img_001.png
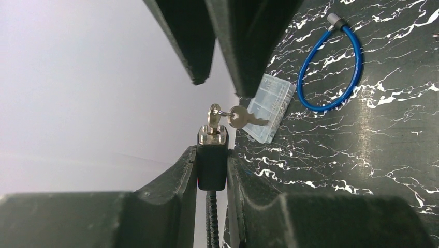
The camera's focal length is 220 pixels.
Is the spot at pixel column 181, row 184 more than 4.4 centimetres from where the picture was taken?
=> Yes
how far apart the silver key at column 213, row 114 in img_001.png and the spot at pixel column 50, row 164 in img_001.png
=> 66.2 centimetres
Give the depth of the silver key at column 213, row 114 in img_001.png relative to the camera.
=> 13.4 centimetres
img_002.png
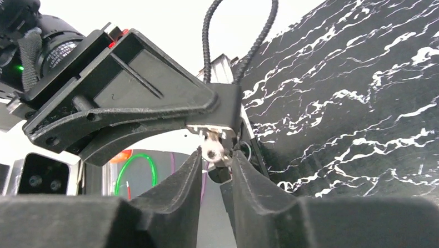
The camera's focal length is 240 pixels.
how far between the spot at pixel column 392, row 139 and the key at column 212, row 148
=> 40.3 centimetres
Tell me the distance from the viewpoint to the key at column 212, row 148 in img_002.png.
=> 14.9 centimetres
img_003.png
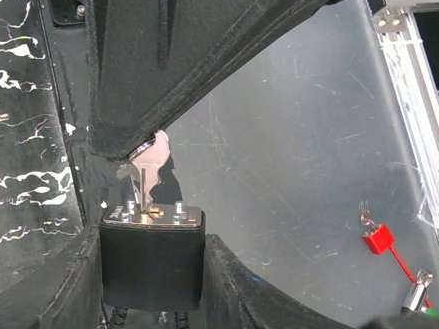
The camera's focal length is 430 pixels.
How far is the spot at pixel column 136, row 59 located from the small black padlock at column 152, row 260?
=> 6.0 centimetres
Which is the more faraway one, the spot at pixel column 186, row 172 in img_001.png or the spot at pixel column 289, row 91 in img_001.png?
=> The spot at pixel column 289, row 91 in img_001.png
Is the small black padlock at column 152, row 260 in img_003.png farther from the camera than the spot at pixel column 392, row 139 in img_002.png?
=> No
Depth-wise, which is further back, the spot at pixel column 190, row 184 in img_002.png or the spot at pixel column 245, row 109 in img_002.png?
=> The spot at pixel column 245, row 109 in img_002.png
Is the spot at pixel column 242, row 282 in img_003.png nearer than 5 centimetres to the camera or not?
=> No
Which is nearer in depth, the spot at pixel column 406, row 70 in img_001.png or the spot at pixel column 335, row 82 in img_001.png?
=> The spot at pixel column 406, row 70 in img_001.png
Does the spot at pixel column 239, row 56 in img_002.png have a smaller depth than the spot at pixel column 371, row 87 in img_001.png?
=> No
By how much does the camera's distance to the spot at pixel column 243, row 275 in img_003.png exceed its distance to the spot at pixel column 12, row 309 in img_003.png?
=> 2.8 centimetres
